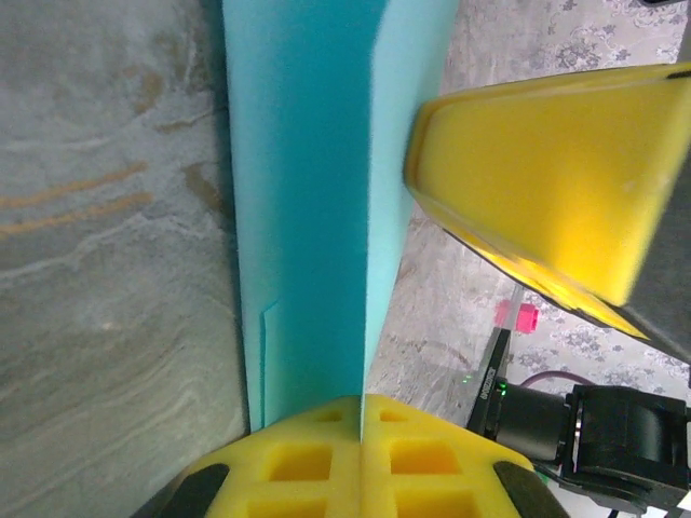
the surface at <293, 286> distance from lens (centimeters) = 6.6
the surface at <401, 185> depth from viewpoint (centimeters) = 7.9
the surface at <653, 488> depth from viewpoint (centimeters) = 29.9
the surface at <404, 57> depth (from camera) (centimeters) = 6.2
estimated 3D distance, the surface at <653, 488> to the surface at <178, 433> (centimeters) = 36.6
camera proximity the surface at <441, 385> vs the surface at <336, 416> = surface at <336, 416>
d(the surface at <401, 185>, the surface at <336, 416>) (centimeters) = 4.5
